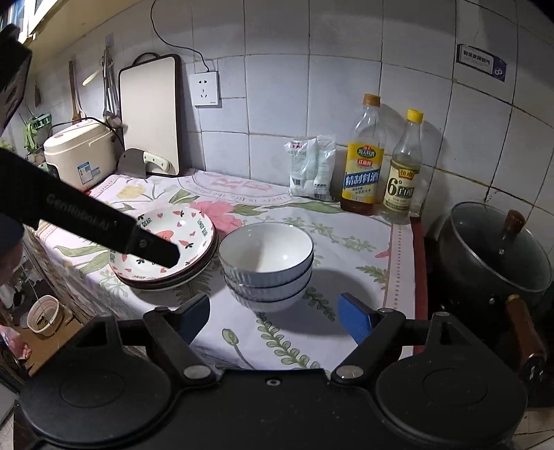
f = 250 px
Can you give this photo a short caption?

Stacked bowls and plates sit on a kitchen counter beside two bottles and a lidded pan.

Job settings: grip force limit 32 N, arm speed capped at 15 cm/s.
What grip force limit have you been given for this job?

My grip force limit for this job is 32 N.

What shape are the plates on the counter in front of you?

Round

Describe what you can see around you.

I'm looking at a kitchen counter with a flowery cover, set against a tiled wall. Stacks of bowls and plates are in the middle, with two bottles and some clear plastic packaging behind them. A white appliance and an upright board are on the left, and a dark pan with a lid is on the right.

Depth estimate for the rice cooker seen at x=80, y=155, please. Reply in plain English.

The distance from the camera to the rice cooker seen at x=80, y=155 comes out to 24.5 inches.

